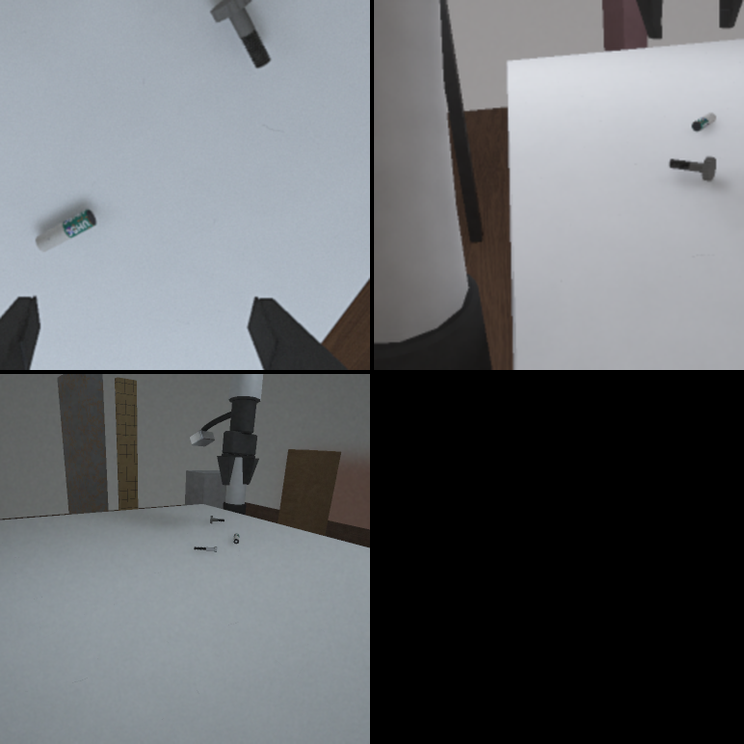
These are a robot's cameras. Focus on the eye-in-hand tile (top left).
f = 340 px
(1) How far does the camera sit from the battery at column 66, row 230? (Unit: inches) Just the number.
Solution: 9.9
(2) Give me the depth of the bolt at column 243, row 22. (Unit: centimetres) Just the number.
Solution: 19.7
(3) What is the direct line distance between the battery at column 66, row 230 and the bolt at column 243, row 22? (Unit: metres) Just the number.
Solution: 0.185
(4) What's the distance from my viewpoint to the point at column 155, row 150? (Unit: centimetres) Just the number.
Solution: 24.5
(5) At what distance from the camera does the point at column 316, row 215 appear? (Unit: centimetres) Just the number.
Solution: 29.1
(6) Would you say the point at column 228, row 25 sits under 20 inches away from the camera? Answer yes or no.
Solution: yes
